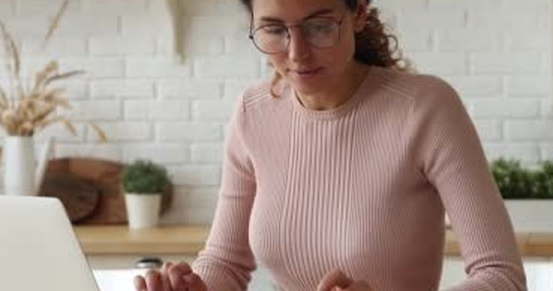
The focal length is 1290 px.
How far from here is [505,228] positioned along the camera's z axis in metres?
2.16

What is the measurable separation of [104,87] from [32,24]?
1.15 ft

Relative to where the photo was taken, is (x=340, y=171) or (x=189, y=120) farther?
(x=189, y=120)

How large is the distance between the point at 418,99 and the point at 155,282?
1.85ft

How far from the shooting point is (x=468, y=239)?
2151 millimetres

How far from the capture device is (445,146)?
222cm

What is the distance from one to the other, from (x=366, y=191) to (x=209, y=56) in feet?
7.73

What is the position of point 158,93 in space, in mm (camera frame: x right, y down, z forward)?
(-421, -184, 4622)

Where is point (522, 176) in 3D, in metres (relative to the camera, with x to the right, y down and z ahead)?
(0.80, 0.10, 4.16)

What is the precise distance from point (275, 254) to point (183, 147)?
2276 mm

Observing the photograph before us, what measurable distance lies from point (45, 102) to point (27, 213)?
2816 mm

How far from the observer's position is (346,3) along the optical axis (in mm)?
2261

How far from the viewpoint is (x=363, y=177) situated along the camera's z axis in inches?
91.1

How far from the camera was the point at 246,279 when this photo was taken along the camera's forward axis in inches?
98.0

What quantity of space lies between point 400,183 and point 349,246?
0.14 meters

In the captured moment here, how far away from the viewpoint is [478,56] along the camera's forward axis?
4426 millimetres

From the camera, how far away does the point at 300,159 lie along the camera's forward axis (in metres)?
2.40

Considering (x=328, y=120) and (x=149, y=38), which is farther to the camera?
(x=149, y=38)

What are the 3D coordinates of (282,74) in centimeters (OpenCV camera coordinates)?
(1, -13, 231)

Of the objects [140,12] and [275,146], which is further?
[140,12]

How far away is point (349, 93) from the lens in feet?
7.87
